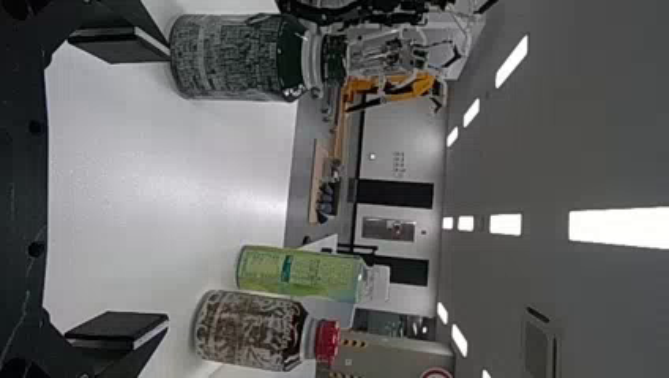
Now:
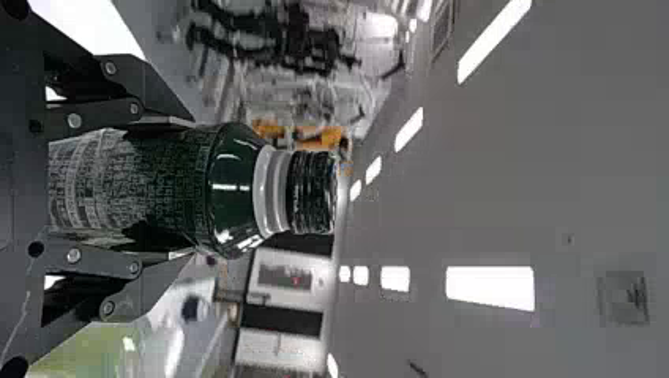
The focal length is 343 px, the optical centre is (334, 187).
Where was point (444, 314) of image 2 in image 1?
[568, 257]
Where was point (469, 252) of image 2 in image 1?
[596, 191]
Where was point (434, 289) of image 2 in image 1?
[555, 232]
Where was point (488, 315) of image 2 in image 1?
[624, 258]
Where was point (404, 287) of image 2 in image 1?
[518, 231]
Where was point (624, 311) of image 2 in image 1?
out of view
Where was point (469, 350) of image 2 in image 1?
[600, 294]
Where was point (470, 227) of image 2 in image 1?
[597, 163]
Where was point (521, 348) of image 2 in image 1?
out of view
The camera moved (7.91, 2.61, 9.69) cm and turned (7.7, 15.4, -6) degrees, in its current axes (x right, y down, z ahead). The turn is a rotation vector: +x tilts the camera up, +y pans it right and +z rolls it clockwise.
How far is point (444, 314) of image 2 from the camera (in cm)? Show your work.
Match in image 1: (568, 257)
Lens distortion: small
Corrected for the turn = (568, 257) rotated by (-7.7, -15.4, 6) degrees = (448, 312)
Disparity in x = 448 − 444 = 4 px, too small to triangulate
Depth by eye ≈ 350.5 cm
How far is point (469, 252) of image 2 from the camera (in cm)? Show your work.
Match in image 1: (596, 191)
Lens distortion: small
Corrected for the turn = (596, 191) rotated by (-7.7, -15.4, 6) degrees = (471, 253)
Disparity in x = 471 − 469 = 2 px, too small to triangulate
Depth by eye ≈ 323.8 cm
